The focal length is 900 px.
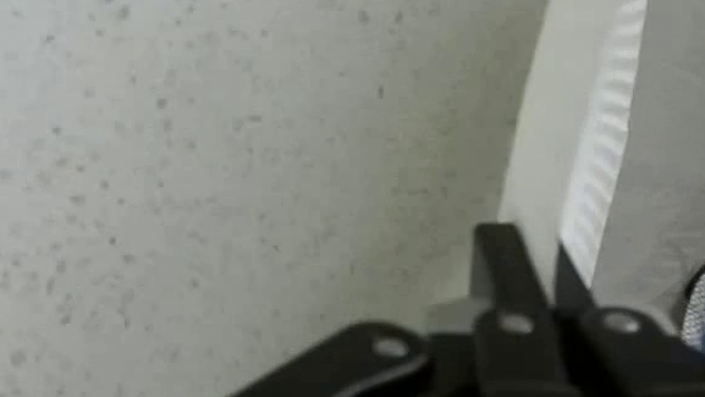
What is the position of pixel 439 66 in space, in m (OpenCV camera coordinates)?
(0.028, -0.042, 0.285)

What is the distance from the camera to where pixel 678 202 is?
56.3cm

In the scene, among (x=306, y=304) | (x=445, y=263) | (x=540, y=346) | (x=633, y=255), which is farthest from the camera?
(x=633, y=255)

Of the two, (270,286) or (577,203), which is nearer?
(577,203)

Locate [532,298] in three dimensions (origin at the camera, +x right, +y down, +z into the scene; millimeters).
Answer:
(27, 15, 136)

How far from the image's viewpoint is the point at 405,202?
0.304 metres

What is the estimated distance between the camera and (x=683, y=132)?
1.686ft

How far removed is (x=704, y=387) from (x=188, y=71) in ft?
0.452

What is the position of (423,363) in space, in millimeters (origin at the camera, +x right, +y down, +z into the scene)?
(9, 22, 118)

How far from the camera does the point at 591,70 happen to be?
163 mm

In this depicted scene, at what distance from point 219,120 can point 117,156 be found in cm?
3.0

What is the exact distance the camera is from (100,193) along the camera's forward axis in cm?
20.1

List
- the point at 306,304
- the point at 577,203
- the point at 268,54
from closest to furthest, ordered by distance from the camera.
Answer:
1. the point at 577,203
2. the point at 268,54
3. the point at 306,304

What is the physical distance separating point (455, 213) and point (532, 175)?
170 mm

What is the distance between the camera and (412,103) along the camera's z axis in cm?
28.2

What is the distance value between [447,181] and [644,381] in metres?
0.216

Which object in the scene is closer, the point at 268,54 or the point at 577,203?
the point at 577,203

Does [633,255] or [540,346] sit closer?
[540,346]

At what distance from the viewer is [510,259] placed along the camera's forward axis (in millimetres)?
150

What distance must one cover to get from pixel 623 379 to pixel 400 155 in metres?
0.184

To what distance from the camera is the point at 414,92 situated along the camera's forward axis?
11.05 inches

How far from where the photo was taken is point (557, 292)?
0.140 m

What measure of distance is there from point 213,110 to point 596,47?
0.313ft
